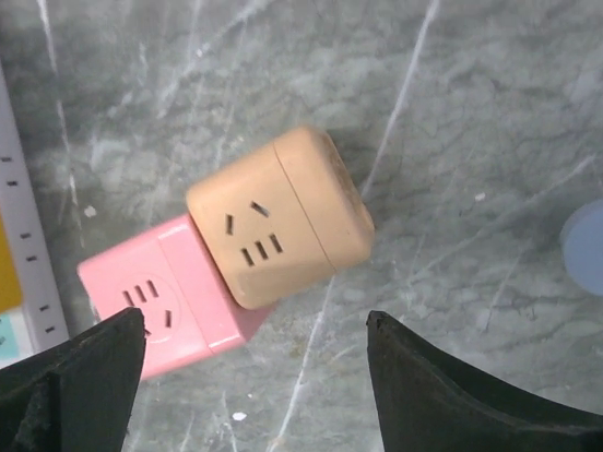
- To get my fingers lined up with the white power strip near 1,180, which way and how far do I move sideways? Use a full sentence.
- Measured left/right from the fingertips, the white power strip near 1,180 sits 13.7 cm left.
- What's the along-axis gap between the gripper tips and the white power strip near 1,180? Use a full sentence.
- To be level with the white power strip near 1,180, the gripper must still advance 10.9 cm.
- What is the distance between the camera and the pink plug cube near 155,275? Use a full sentence.
- The camera's distance to the pink plug cube near 155,275 comes out to 19.6 cm.
- Is the pink plug cube near 155,275 left or right of the gripper, and by how much? Use a full sentence.
- For the fingers to line up with the pink plug cube near 155,275, the hand should shift 4.2 cm left.
